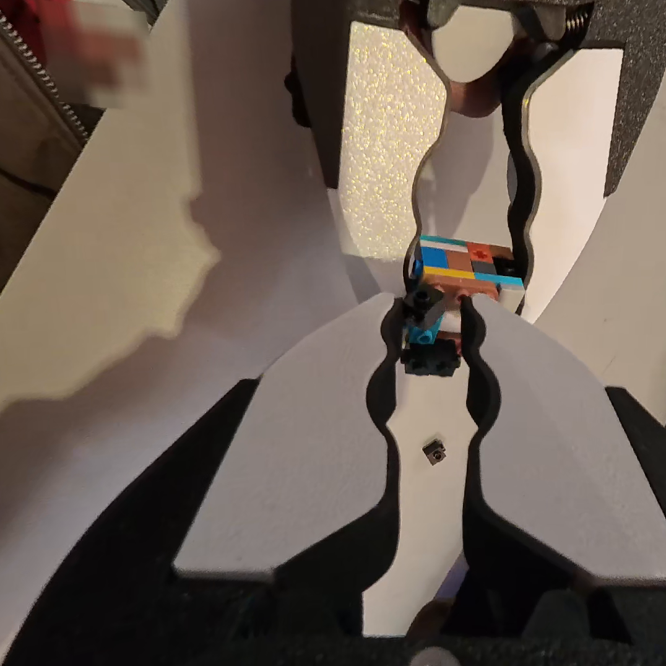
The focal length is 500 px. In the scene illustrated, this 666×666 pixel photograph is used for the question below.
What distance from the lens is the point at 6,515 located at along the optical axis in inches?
10.77

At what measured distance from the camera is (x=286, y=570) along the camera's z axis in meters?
0.066

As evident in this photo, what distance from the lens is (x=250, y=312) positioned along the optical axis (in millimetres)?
260

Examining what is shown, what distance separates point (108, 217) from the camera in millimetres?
244

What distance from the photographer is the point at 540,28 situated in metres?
0.121

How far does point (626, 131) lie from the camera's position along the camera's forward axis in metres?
0.130

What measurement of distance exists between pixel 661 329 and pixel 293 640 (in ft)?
1.034

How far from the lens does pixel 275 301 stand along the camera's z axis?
0.259m

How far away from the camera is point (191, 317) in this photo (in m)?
0.258

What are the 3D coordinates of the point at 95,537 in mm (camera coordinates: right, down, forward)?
(-30, 27, 75)

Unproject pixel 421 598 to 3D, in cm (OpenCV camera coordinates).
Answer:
(6.0, 17.0, 31.4)

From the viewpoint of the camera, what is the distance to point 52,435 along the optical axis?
0.266 meters

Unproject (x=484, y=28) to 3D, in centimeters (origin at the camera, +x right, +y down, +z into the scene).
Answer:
(4.5, -8.8, 13.8)
